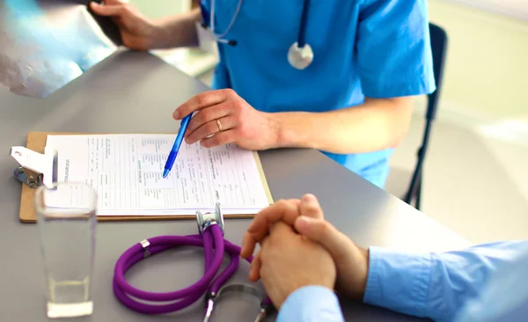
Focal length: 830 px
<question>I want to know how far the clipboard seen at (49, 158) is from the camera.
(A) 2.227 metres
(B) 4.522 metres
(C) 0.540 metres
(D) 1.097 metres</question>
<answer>(D) 1.097 metres</answer>
